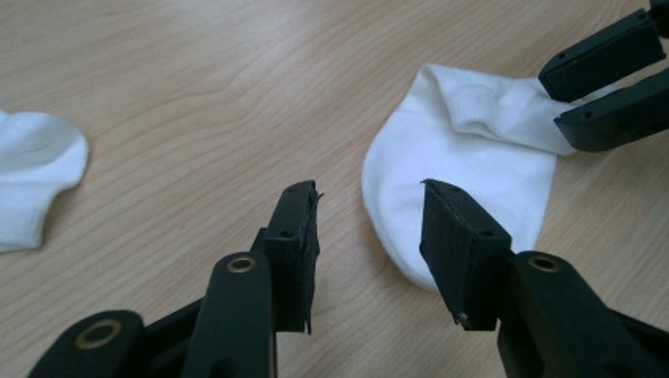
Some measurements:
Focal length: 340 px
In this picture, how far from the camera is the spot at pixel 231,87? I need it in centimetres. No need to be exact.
Estimated at 19 centimetres.
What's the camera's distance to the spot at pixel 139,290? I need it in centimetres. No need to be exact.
Maybe 13 centimetres.
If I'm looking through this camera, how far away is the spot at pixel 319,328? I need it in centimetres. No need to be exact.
I'd estimate 13 centimetres.
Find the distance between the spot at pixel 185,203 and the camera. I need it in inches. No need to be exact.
Somewhere near 6 inches.
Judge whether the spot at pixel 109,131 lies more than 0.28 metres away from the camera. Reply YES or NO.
NO
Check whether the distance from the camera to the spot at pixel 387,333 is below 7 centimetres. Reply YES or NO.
NO
